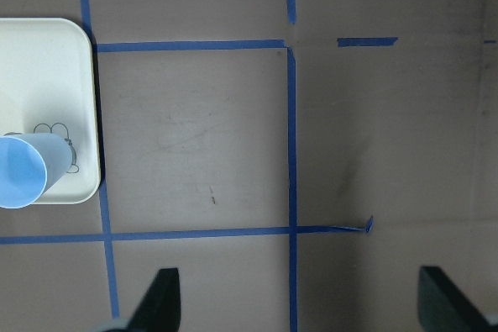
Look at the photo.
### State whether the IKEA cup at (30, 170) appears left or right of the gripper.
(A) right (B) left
B

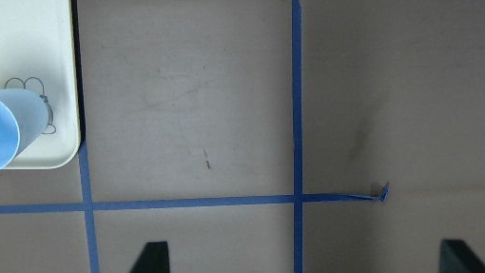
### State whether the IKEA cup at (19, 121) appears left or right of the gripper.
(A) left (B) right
A

